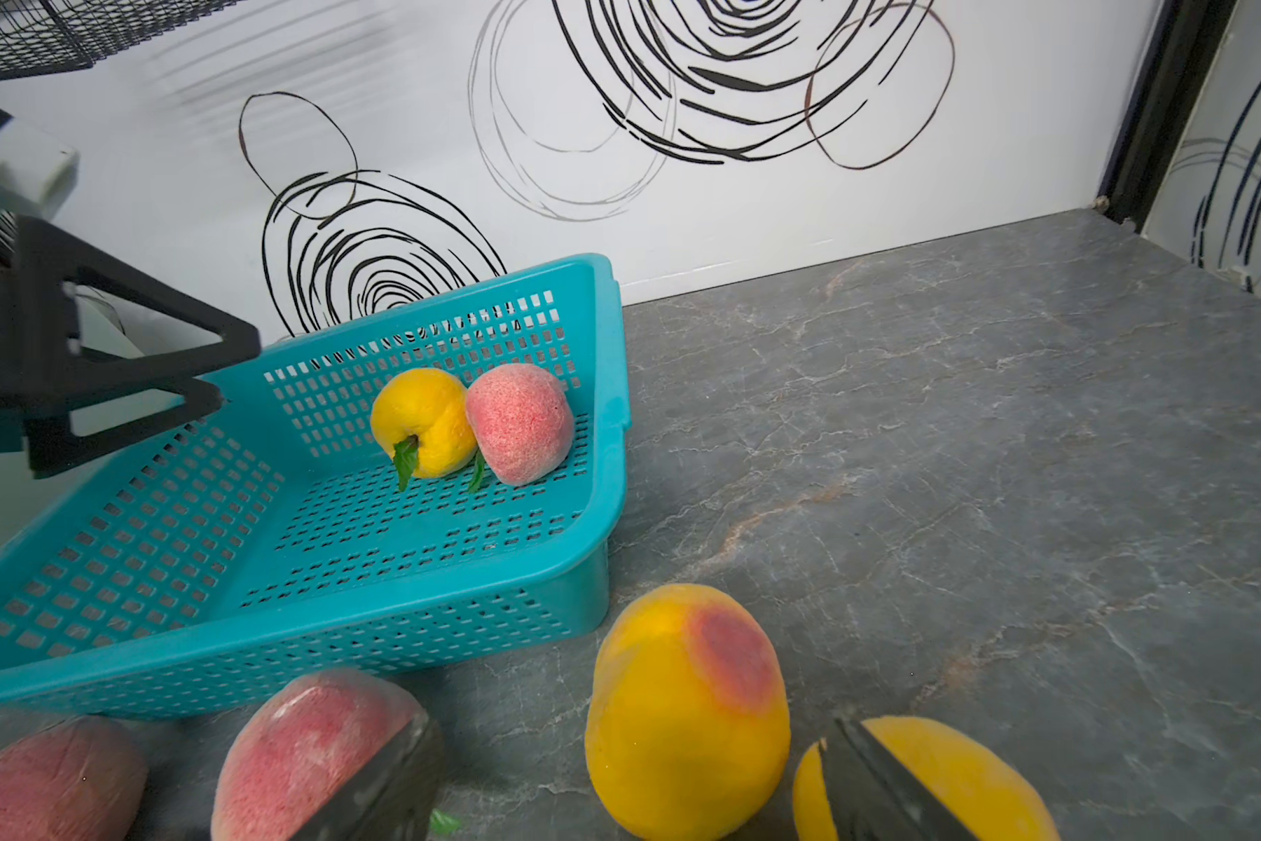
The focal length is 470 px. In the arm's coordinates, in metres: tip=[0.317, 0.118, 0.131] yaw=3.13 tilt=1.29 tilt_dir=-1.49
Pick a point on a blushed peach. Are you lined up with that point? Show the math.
Blushed peach: pixel (688, 706)
Spot straight below the gripper: (705, 774)
Offset right in the image ≈ -0.002 m
Offset up in the image ≈ 0.015 m
Image right, in the arm's axes = (cos(yaw), sin(yaw)) = (cos(3.13), sin(3.13)) = (-1.000, 0.012)
Image up, in the arm's axes = (-sin(yaw), cos(yaw)) = (-0.012, -1.000)
Move = offset right × image right + offset up × image up = -0.002 × (-1.000, 0.012) + 0.015 × (-0.012, -1.000) = (0.002, -0.015) m
Goal = tip + move = (0.317, 0.118) + (0.002, -0.015) = (0.319, 0.103) m
Distance to move = √(0.002² + (-0.015)²) = 0.015 m
Lined up (within 0.02 m)? 0.015 < 0.02, so yes
